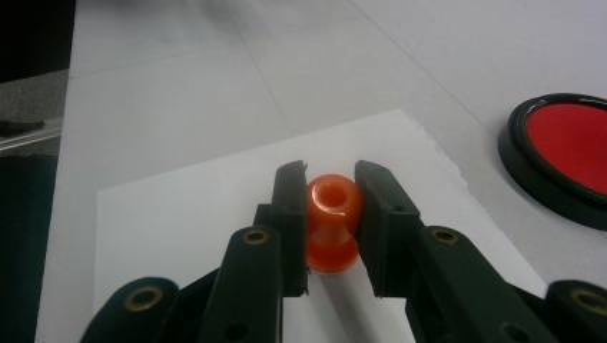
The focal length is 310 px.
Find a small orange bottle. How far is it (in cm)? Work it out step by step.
Pixel: (334, 193)
Edges: (334, 175), (334, 272)
Size in the image = 272 - 175 = 97 px
Actual size ≈ 2.9 cm
Distance = focal length · actual size / size in the image = 310 · 2.9 / 97 = 9.3 cm
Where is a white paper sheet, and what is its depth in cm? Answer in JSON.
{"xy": [171, 216], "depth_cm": 12.6}
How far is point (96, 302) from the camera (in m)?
0.106
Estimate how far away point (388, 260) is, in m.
0.076
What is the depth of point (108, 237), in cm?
12.0
